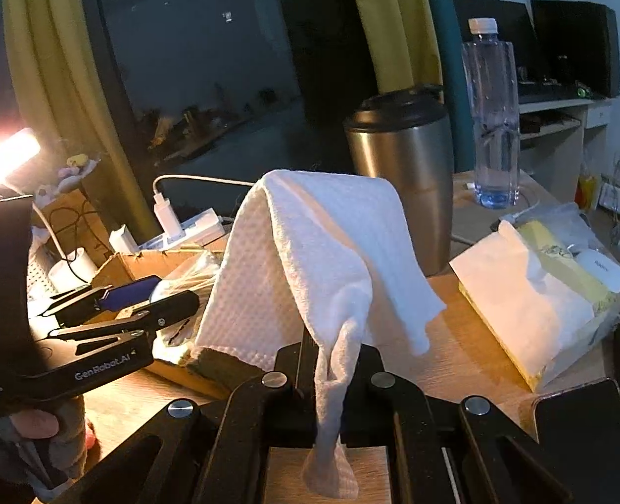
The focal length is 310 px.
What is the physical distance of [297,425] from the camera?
69mm

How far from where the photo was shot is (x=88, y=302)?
0.190 meters

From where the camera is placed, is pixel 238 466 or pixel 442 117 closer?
pixel 238 466

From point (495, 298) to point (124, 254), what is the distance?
433 mm

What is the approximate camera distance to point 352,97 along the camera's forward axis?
2.708 ft

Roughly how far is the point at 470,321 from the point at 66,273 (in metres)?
0.582

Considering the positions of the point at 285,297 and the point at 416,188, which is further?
the point at 416,188

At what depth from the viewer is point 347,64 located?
2.510ft

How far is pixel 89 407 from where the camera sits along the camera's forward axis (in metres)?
0.250

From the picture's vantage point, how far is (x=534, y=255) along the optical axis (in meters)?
0.176

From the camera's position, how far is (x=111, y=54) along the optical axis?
536 millimetres

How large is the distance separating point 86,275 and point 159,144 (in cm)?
43.8

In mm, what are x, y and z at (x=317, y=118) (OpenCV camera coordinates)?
(19, -399, 852)

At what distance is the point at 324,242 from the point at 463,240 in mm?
263

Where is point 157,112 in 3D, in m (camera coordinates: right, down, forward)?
(-0.409, -0.362, 0.674)

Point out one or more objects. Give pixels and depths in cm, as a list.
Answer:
- white cloth [315,253]: 9.9 cm

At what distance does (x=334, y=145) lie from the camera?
908 millimetres

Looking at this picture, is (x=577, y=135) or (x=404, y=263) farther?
(x=577, y=135)
